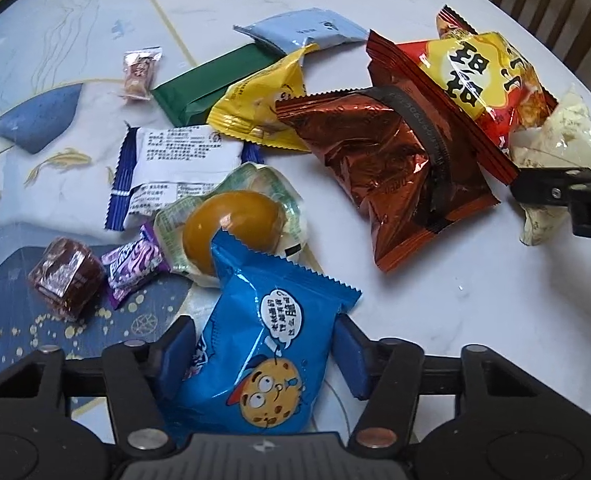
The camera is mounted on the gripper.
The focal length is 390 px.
- the yellow packet near (261, 103) camera range: 19.0 cm
- the yellow packet near (261, 103) distance from the blue cookie packet near (267, 352): 12.5 cm
- farther from lens, the white-and-blue packet near (178, 165) or the blue cookie packet near (267, 352): the white-and-blue packet
- how much farther the green bar near (210, 85) is than the brown foil bag near (386, 165): 5.9 cm
- camera range to the pale blue packet near (309, 33): 24.0 cm
- point-to-point distance the pale blue packet near (309, 33)–the green bar near (210, 85): 7.8 cm
- point (183, 116) camera depth: 21.6 cm
- nearer item, point (424, 427) vs point (207, 152): point (424, 427)
